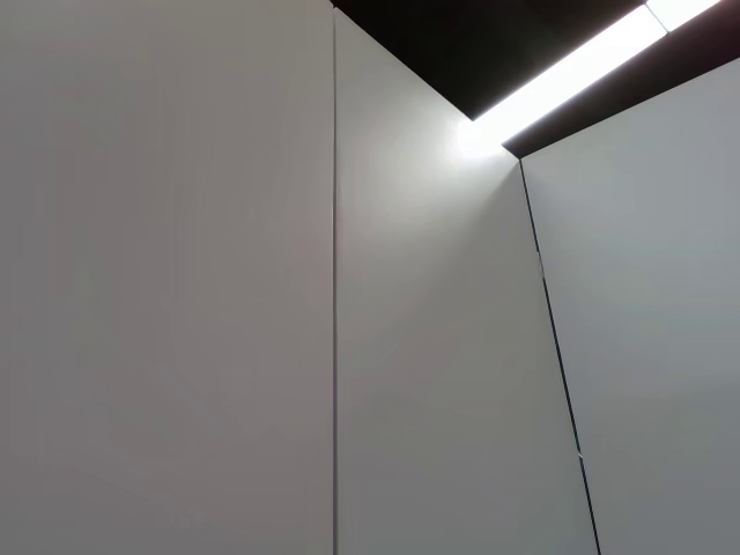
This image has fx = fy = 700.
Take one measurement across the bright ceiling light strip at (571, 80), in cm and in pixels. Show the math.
Real size ≈ 12.6 cm
Endpoints: (559, 62), (579, 91)
Size in pixels = √((579 - 559)² + (91 - 62)²) = 35 px
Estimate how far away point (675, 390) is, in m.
0.838
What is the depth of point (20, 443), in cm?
37.5
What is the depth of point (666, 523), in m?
0.800
